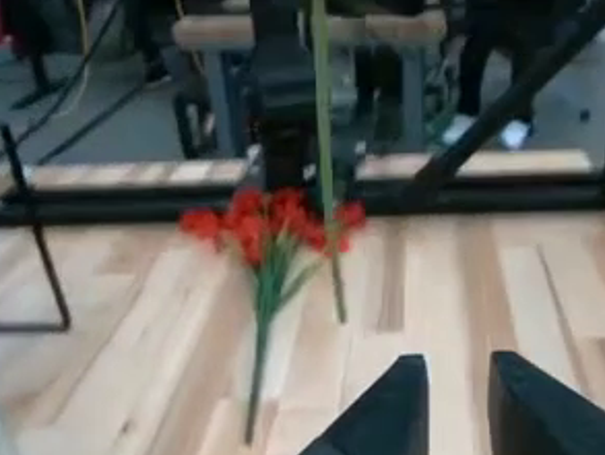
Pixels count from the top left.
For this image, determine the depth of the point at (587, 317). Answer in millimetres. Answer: roughly 522 millimeters
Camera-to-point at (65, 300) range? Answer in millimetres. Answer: roughly 594 millimeters
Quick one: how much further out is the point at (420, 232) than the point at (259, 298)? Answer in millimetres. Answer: roughly 96 millimeters
